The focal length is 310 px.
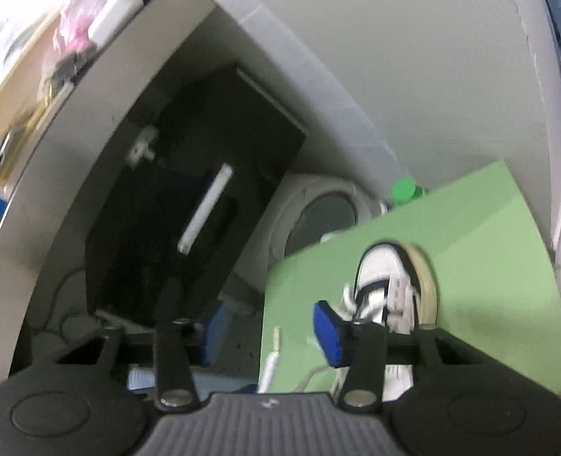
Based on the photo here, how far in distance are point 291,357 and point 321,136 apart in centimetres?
41.5

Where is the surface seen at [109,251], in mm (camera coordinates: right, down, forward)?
(-274, 37, 448)

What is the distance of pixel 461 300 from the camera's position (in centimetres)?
31.5

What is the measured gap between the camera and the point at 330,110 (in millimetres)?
497

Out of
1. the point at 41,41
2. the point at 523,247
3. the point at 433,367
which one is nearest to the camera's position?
the point at 433,367

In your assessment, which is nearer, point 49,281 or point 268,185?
point 268,185

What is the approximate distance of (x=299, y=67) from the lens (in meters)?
0.423

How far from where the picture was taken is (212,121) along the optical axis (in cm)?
46.3

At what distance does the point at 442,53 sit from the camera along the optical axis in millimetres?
259

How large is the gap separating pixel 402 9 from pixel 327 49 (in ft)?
0.448

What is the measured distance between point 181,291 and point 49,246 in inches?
9.30

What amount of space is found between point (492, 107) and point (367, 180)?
395mm

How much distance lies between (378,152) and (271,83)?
0.230 meters

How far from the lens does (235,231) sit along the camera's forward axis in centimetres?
52.4

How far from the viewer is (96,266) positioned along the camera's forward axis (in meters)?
0.488

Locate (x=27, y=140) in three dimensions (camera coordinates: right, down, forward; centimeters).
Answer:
(-32.6, -11.5, 29.2)

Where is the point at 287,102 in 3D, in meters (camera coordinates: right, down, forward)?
(0.013, -0.231, 0.543)

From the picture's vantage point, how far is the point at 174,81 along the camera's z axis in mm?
677

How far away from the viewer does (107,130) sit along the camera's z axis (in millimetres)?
313

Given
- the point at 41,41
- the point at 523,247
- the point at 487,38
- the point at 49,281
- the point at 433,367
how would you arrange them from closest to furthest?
1. the point at 433,367
2. the point at 487,38
3. the point at 523,247
4. the point at 41,41
5. the point at 49,281

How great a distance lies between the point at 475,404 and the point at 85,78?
40.9 centimetres

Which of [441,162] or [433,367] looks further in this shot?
[441,162]

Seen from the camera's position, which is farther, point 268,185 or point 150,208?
point 268,185
